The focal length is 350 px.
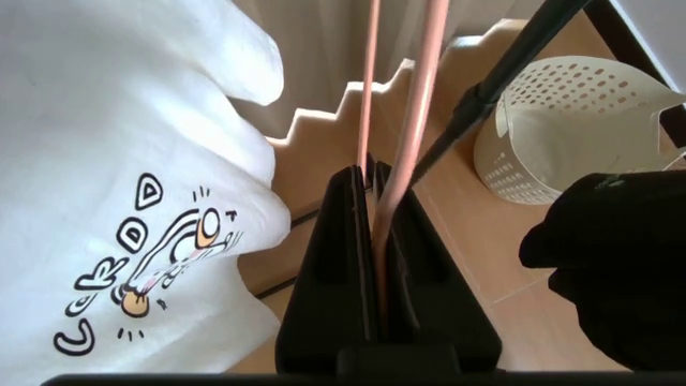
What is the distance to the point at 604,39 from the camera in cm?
122.8

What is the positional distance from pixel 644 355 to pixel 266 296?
93.6 cm

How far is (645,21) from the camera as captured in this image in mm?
1108

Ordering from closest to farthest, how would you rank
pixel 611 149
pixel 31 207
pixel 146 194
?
pixel 31 207, pixel 146 194, pixel 611 149

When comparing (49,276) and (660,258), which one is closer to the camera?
(49,276)

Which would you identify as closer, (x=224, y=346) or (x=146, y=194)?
(x=146, y=194)

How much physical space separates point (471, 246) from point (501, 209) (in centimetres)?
15.6

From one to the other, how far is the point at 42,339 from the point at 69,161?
11.9 centimetres

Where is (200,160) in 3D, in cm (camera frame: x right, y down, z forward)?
(-16.2, -3.7, 40.1)

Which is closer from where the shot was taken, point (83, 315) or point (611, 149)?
point (83, 315)

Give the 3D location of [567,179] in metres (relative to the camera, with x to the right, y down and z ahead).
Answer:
(0.718, -0.041, 1.097)

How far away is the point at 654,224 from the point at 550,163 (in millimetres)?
878

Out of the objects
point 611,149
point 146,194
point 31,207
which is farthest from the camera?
point 611,149

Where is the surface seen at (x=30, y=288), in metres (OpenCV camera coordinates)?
(-0.193, 0.060, 0.214)

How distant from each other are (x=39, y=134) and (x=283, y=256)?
935mm

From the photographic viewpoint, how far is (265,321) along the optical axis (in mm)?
645

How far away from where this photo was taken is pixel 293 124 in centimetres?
118.5

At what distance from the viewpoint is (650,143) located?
3.091 feet

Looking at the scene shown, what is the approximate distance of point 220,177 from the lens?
17.51 inches

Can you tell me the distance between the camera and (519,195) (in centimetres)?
100.6

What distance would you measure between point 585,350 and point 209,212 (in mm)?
1187

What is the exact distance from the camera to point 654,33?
1106mm

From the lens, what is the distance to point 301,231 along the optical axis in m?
1.144
